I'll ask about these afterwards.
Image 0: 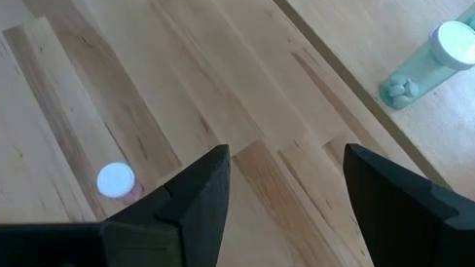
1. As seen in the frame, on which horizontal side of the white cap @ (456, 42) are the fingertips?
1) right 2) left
2
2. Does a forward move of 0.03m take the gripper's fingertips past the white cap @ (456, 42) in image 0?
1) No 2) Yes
1
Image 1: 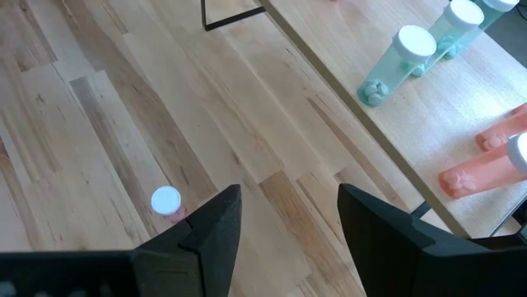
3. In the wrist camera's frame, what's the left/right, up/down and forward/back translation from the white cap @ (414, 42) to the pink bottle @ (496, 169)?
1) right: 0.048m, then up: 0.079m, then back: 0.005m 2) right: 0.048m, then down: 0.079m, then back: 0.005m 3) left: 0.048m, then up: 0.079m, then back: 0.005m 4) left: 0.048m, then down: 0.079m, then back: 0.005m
2
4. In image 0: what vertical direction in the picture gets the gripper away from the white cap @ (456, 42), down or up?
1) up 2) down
2
